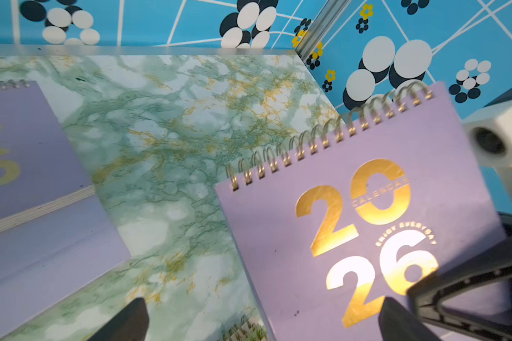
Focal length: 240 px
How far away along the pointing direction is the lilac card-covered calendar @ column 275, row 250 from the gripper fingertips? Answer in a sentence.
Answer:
The approach depth from the fingertips to the lilac card-covered calendar @ column 275, row 250 is about 4.6 cm.
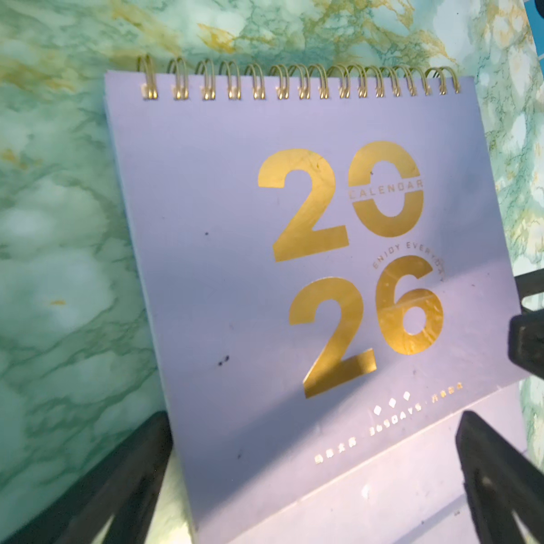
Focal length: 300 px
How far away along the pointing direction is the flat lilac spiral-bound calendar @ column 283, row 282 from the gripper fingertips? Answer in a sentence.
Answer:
The approach depth from the fingertips to the flat lilac spiral-bound calendar @ column 283, row 282 is about 2.9 cm.
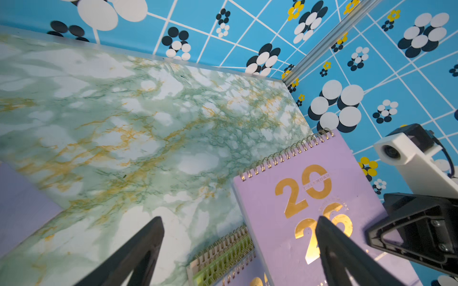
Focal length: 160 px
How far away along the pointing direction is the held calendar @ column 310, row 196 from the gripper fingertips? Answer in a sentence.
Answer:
The approach depth from the fingertips to the held calendar @ column 310, row 196 is about 7.3 cm.
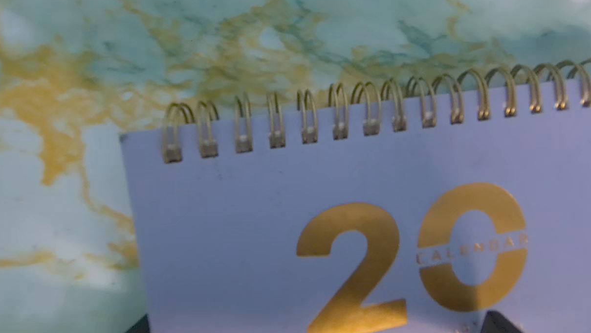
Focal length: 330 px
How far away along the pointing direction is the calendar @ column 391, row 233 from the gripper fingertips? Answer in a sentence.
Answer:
The approach depth from the fingertips to the calendar @ column 391, row 233 is about 1.4 cm.
